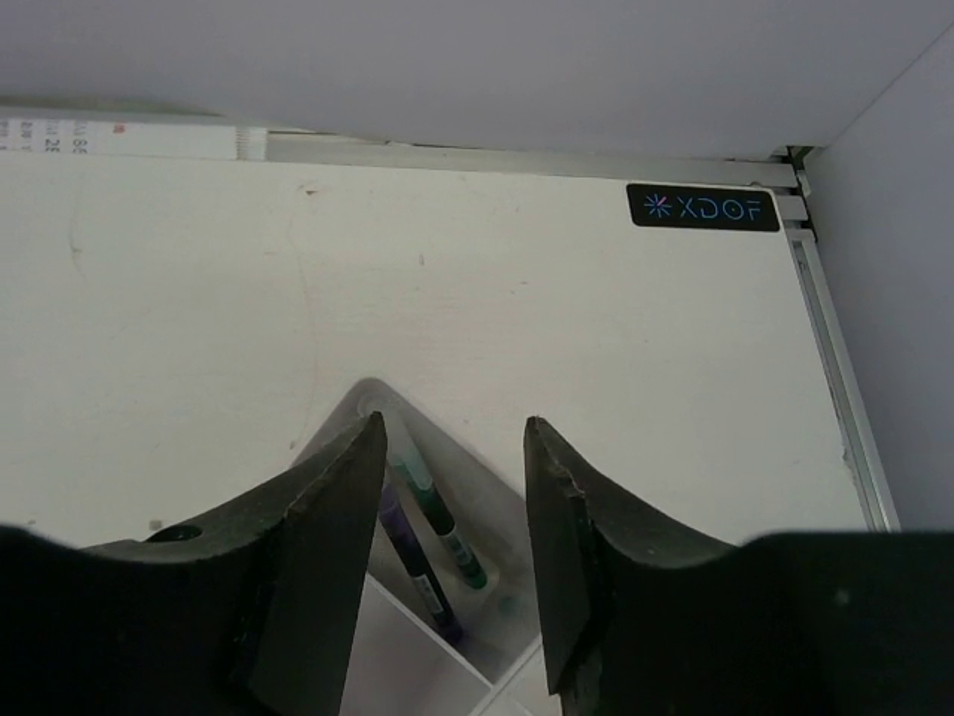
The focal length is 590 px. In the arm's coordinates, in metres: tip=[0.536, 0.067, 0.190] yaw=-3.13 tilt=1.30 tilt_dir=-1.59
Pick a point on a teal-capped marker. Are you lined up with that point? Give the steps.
Teal-capped marker: pixel (406, 461)
Spot straight below the gripper: (435, 490)
Offset right in the image ≈ -0.011 m
Offset up in the image ≈ 0.006 m
Image right, in the arm's axes = (cos(yaw), sin(yaw)) = (cos(-3.13), sin(-3.13)) = (-1.000, -0.012)
Image up, in the arm's axes = (-sin(yaw), cos(yaw)) = (0.012, -1.000)
Move = offset right · image right + offset up · image up = -0.011 · (-1.000, -0.012) + 0.006 · (0.012, -1.000) = (0.011, -0.006) m
Goal = tip + move = (0.536, 0.067) + (0.011, -0.006) = (0.547, 0.061) m
Length of the move = √(0.011² + (-0.006)²) = 0.013 m
Lined up (within 0.02 m)? 0.013 < 0.02, so yes
